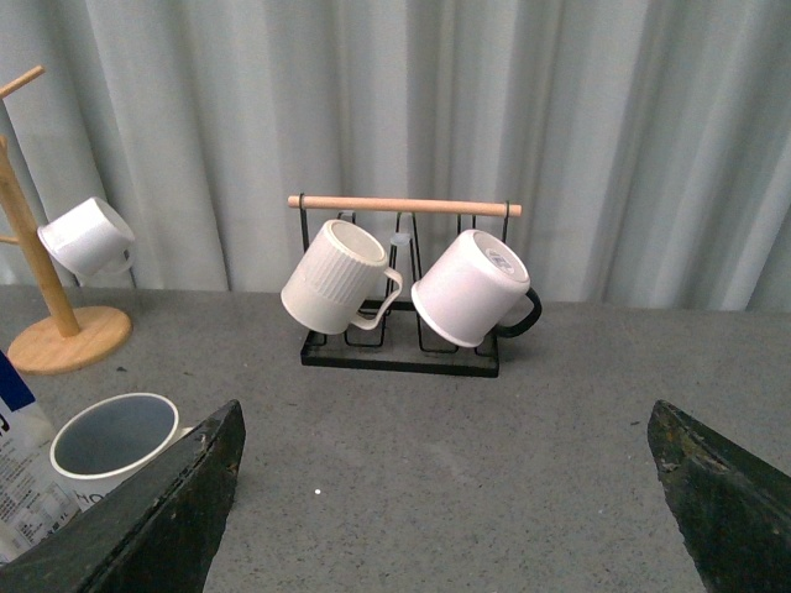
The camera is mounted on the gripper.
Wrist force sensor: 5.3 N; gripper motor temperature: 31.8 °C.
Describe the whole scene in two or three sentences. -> Several mugs are arranged on a dark grey surface in front of a pale grey curtain. Two rest on a black wire rack with a wooden bar, one hangs from a wooden stand at the left, and another sits nearer the camera beside a partly visible printed item. Two dark, textured gripper fingers reach in from the lower left and right.
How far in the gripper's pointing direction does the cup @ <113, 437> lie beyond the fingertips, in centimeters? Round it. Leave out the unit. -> 20
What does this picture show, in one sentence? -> It shows a gripper's view of a grey surface with mugs on a black rack, on a wooden stand and on the surface itself, with a curtain behind.
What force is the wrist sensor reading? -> The wrist force sensor reads 5.3 N.
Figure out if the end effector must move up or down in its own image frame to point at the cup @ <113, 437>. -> down
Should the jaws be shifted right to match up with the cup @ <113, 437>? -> no
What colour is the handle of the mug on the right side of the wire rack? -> The handle is black.
